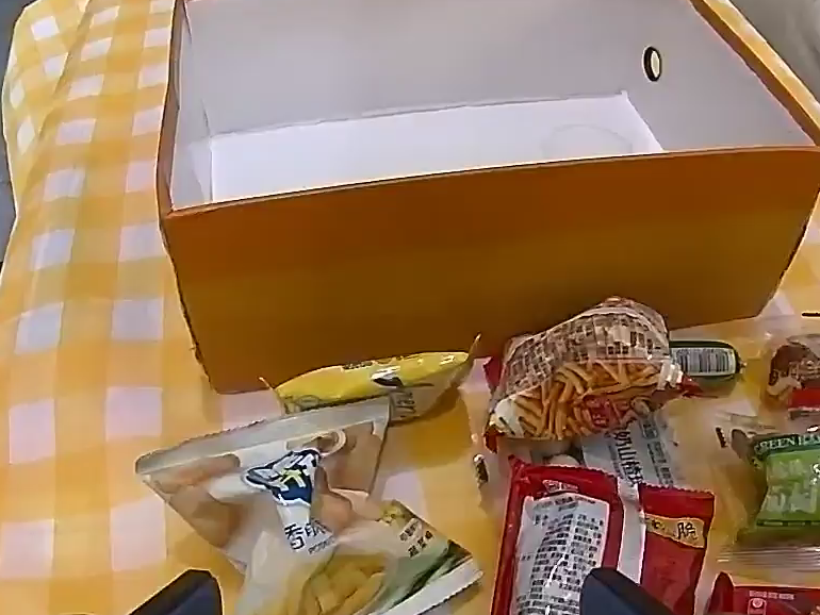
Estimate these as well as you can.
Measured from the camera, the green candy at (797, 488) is 296 millimetres away.
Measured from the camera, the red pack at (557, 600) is 279 millimetres away.
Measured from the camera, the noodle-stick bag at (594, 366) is 306 millimetres away.
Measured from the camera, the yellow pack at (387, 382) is 307 millimetres away.
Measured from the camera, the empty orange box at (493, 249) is 324 millimetres away.
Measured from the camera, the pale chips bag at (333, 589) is 283 millimetres away.
